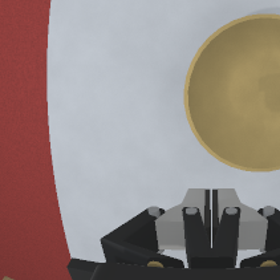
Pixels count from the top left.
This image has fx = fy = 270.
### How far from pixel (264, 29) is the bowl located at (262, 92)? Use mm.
52 mm

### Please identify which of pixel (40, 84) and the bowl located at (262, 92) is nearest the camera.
the bowl located at (262, 92)

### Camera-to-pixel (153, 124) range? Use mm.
235 mm

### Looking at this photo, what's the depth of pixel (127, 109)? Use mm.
236 mm

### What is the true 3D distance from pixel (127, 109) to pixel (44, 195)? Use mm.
1425 mm

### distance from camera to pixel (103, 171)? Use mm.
264 mm

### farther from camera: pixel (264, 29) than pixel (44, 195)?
nope

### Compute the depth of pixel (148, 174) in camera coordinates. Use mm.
254 mm

